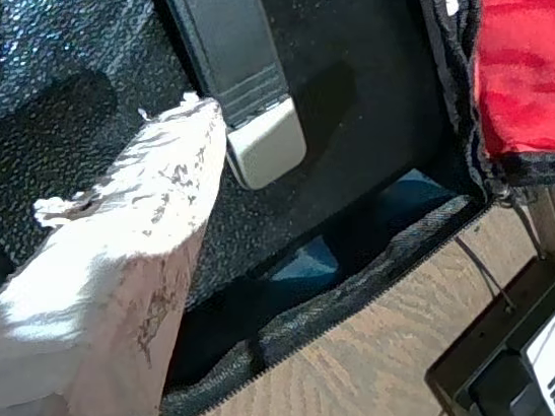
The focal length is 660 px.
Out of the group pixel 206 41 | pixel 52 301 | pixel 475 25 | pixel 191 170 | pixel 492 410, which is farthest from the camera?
pixel 492 410

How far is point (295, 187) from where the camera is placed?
0.814ft

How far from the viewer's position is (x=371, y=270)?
0.25 metres

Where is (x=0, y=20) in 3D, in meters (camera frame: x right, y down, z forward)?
(-0.072, -0.050, 0.188)

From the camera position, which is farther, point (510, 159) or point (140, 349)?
point (510, 159)

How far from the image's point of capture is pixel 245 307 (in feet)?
0.80

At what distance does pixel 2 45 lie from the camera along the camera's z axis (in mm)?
190

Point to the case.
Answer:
[24,49]

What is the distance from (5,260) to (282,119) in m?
0.09

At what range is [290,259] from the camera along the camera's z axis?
25.6 centimetres

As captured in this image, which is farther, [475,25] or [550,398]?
[550,398]

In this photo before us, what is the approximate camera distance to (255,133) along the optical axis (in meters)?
0.22

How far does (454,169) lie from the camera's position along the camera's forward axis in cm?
26.9

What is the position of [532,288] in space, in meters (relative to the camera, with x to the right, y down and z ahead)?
(0.230, 0.075, 0.559)

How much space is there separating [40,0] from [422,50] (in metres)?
0.14

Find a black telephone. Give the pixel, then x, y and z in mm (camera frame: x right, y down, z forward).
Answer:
[532,362], at (222, 137, 543)

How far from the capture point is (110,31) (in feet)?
0.66

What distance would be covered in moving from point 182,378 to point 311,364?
286 millimetres
